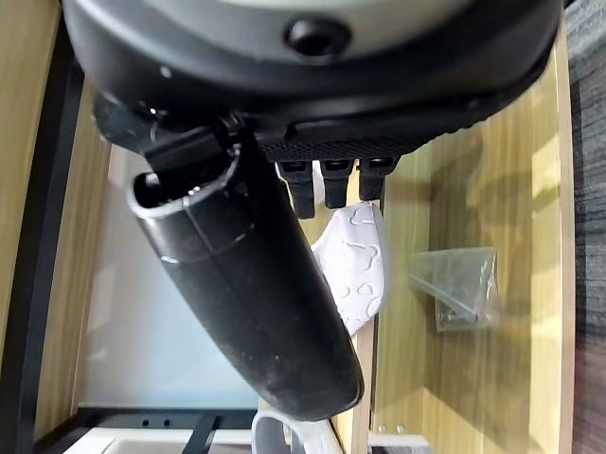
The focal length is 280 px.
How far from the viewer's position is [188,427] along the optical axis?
416 mm

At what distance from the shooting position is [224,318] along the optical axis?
0.222ft

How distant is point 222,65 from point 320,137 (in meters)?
0.03

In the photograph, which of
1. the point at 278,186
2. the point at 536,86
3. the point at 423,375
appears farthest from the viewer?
the point at 423,375

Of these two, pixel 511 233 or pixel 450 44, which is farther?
pixel 511 233

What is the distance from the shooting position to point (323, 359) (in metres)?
0.08

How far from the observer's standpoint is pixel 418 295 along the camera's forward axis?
1.540 ft

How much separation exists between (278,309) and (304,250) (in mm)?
16

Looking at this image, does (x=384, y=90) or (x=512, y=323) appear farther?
(x=512, y=323)

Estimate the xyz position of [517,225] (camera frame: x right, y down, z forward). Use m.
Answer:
(0.227, -0.010, 0.301)

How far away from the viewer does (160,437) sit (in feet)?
1.31

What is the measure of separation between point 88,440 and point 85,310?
17.7 centimetres

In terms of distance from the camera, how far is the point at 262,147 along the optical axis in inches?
2.60

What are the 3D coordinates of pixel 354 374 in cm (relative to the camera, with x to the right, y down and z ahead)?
(1.7, 4.5, 9.3)

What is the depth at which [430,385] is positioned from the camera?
0.44 meters

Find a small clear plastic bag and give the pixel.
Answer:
(459,285)

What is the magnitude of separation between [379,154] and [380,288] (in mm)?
111

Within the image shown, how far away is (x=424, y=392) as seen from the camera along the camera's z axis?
0.46m
